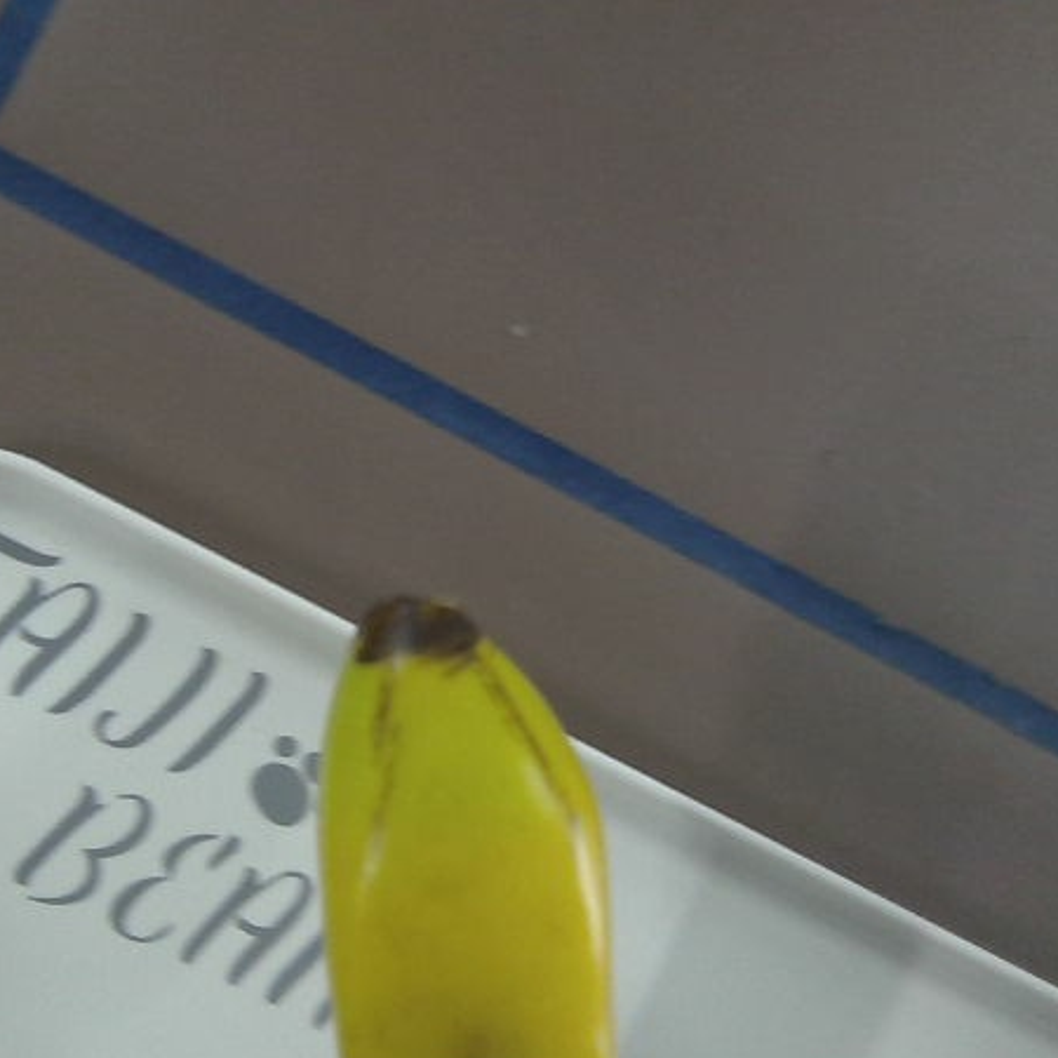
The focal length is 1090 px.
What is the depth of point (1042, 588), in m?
0.265
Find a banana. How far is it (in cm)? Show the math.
Pixel: (464, 864)
Edge pixels: (323, 869), (603, 855)
Span in the image = sqrt((603 - 323)^2 + (869 - 855)^2) = 280 px
Actual span: about 3.6 cm
Depth = focal length * actual span / span in the image = 1090 * 3.6 / 280 = 14.0 cm
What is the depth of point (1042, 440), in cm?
26.5
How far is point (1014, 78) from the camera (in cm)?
26.5
